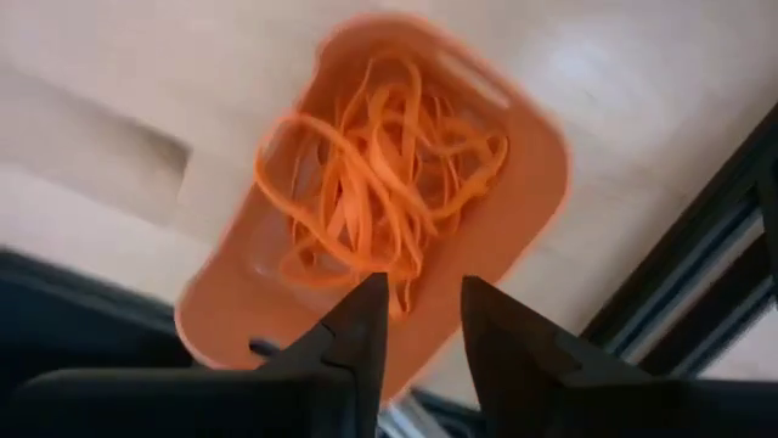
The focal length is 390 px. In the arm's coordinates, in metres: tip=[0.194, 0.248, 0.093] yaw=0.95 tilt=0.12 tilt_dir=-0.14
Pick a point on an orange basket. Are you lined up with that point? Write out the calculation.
Orange basket: pixel (517, 231)
Going straight down, the gripper lands at: (408, 197)
Offset right in the picture ≈ 0.041 m
Offset up in the picture ≈ -0.008 m
Picture right, in the arm's axes = (cos(yaw), sin(yaw)) = (cos(0.95), sin(0.95)) = (0.582, 0.813)
Picture up, in the arm's axes = (-sin(yaw), cos(yaw)) = (-0.813, 0.582)
Move = offset right × picture right + offset up × picture up = 0.041 × (0.582, 0.813) + (-0.008) × (-0.813, 0.582) = (0.030, 0.029) m
New position = tip + move = (0.194, 0.248) + (0.030, 0.029) = (0.224, 0.277) m
Length of the move = √(0.030² + 0.029²) = 0.042 m
Lined up (within 0.02 m)? 0.042 ≥ 0.02, so no
